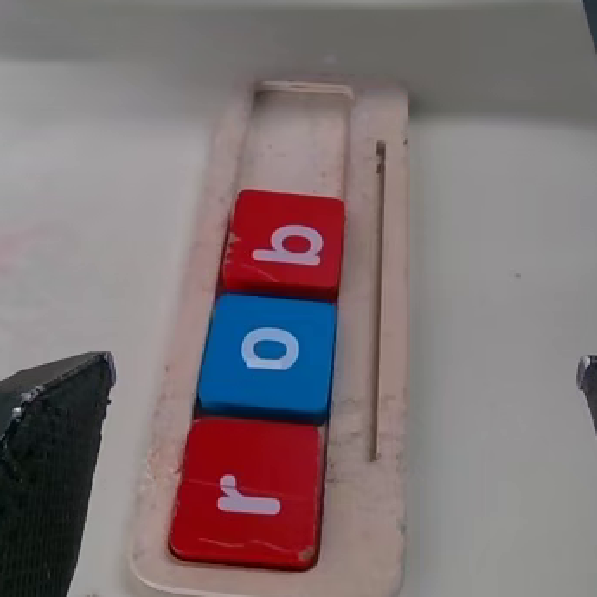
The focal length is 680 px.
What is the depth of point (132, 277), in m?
0.194
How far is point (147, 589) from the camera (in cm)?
14.6
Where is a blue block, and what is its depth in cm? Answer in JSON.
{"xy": [272, 345], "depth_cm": 16.8}
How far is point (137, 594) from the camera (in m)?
0.145
